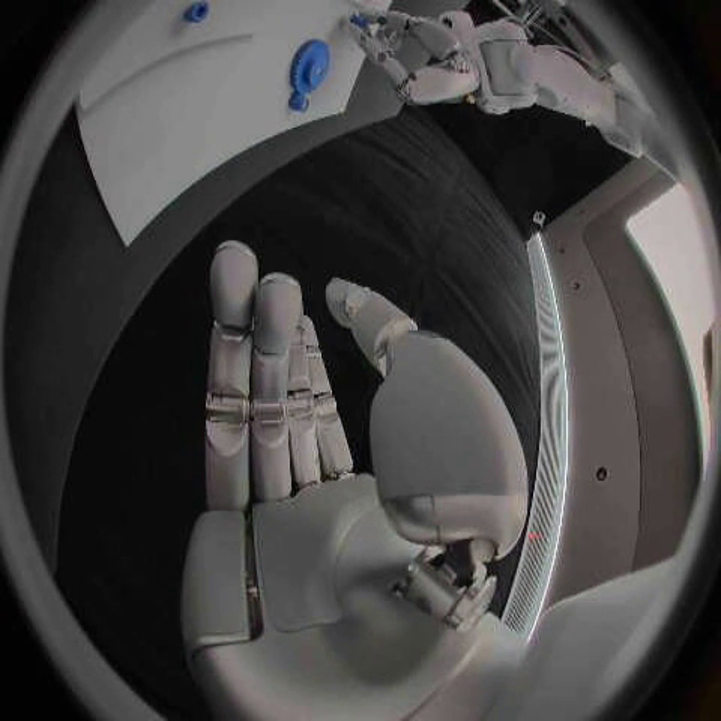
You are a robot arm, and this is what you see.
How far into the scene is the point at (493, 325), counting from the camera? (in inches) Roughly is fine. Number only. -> 45
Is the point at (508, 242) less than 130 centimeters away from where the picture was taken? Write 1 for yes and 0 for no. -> 0
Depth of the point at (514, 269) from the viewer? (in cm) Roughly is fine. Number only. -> 159
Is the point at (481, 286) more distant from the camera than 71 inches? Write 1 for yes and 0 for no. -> 0
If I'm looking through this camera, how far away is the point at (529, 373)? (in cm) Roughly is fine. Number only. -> 127
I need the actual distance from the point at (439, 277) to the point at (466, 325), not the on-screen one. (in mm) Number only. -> 264
